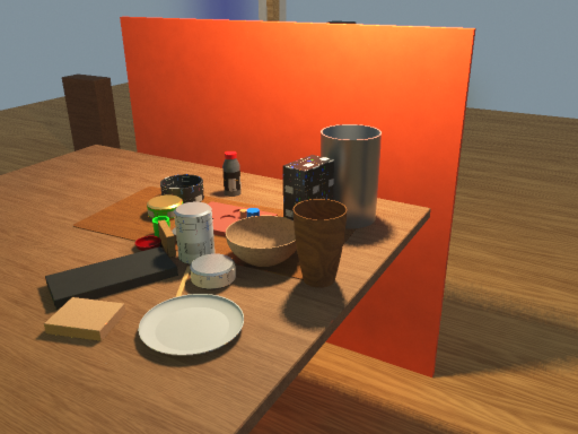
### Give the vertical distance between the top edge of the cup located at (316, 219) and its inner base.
14 cm

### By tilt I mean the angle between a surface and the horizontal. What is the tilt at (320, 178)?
90°

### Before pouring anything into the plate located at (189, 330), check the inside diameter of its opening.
17 cm

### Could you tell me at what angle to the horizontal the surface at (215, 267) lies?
1°

